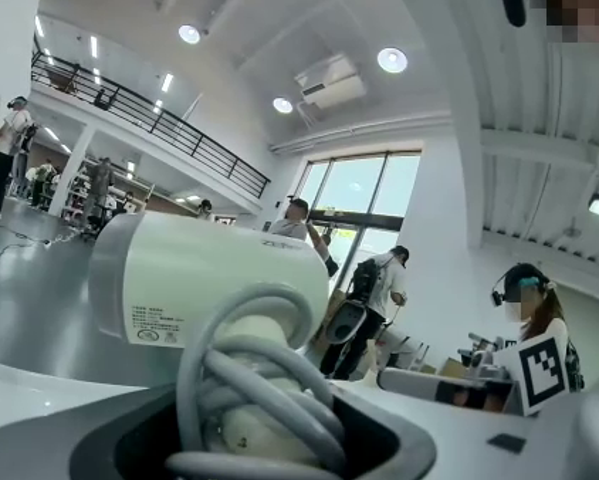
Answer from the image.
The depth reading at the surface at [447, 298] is 2.80 metres.
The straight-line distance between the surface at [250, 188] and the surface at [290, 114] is 2.55 metres.
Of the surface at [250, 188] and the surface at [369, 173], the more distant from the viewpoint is the surface at [250, 188].
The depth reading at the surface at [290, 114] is 6.20 metres.
